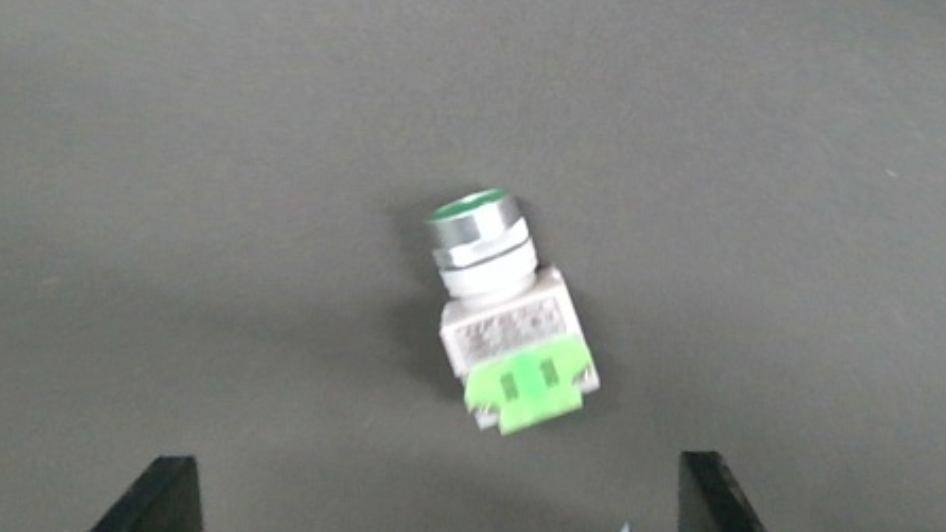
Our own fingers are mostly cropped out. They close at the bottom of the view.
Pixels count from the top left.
With 0.03 m more along my pointing direction, would I still be short of the pale green white-bodied push-button at pixel x=501, y=314?
Answer:
Yes.
My fingers vs the pale green white-bodied push-button at pixel x=501, y=314: how far apart, left to right? Use a full sentence.
Answer:
Lining my fingers up with the pale green white-bodied push-button at pixel x=501, y=314 takes a sideways move of 0.012 m right.
Tell me whether the hand should shift up or down, as the wrist camera sees it, to point at the pale green white-bodied push-button at pixel x=501, y=314. Use a full sentence.
Answer:
The gripper, to aim squarely at the pale green white-bodied push-button at pixel x=501, y=314, must move in the image up.
